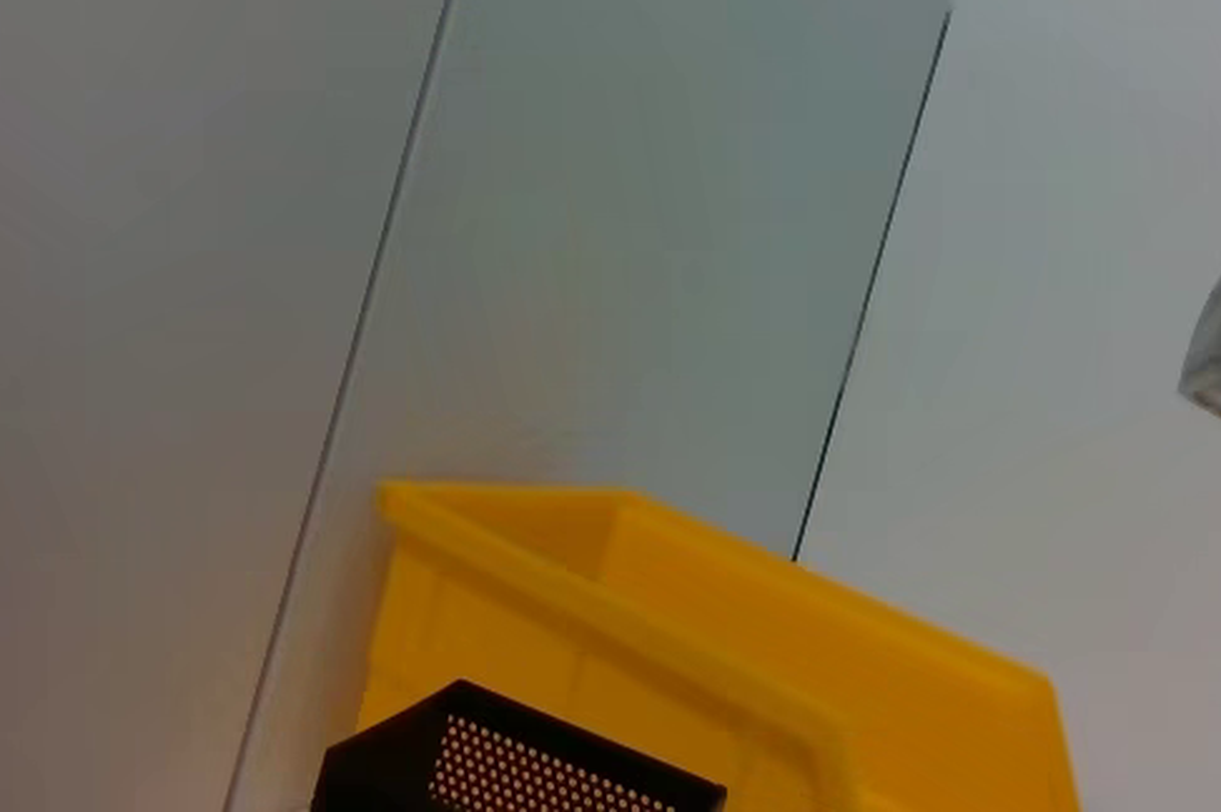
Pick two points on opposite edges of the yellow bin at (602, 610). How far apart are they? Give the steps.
Physical size ~ 22.6 cm
Edge pixels: (387, 584), (1061, 741)
Apparent size = sqrt((1061 - 387)**2 + (741 - 584)**2) = 692 px
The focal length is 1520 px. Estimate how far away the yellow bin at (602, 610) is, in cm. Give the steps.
Distance = focal length * physical size / apparent size = 1520 * 22.6 / 692 = 49.6 cm
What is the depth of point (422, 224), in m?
0.515
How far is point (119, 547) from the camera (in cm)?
44.4
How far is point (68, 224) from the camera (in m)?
0.402
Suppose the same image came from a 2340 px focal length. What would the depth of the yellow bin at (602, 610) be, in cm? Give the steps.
Distance = focal length * physical size / apparent size = 2340 * 22.6 / 692 = 76.4 cm
